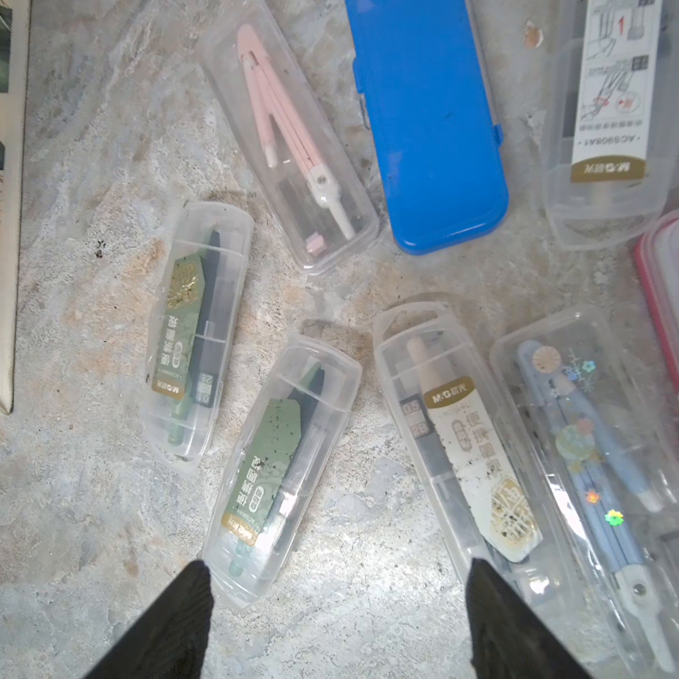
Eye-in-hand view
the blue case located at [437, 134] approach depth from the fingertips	13.5 cm.
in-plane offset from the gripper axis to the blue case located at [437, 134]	Right 4.6 cm, up 9.5 cm.
